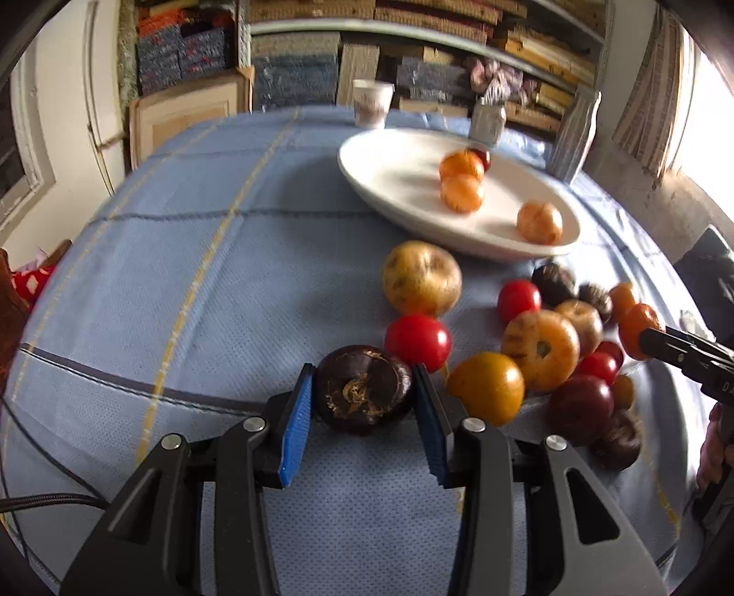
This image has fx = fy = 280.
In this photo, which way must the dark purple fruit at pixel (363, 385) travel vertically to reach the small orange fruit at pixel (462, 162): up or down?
Up.

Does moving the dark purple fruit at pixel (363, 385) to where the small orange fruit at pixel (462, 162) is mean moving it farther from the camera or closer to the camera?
Farther.

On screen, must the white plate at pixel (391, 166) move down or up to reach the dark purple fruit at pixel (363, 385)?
Down.

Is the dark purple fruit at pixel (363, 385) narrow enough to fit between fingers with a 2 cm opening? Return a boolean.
False

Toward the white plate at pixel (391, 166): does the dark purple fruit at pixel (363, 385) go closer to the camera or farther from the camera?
Farther.

